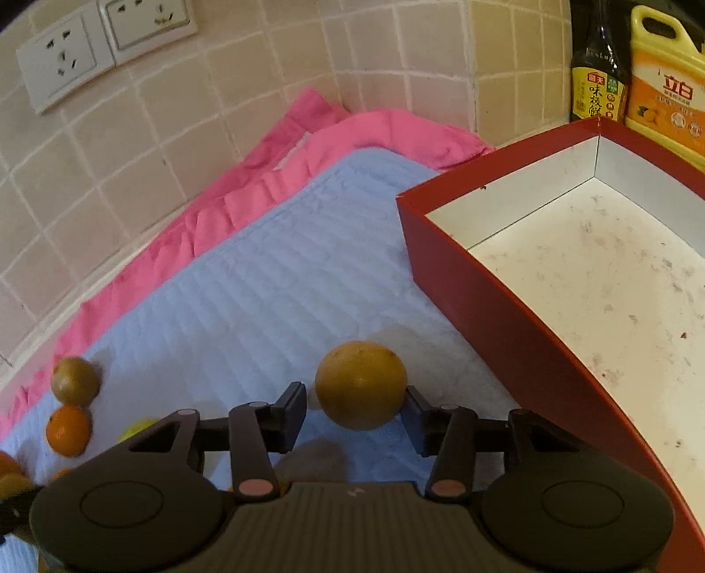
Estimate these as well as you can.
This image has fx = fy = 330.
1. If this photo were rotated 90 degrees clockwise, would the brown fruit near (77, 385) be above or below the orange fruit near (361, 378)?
above
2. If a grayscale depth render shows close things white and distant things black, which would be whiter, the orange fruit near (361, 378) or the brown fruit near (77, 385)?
the orange fruit
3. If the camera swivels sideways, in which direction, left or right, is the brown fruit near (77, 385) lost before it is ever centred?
right
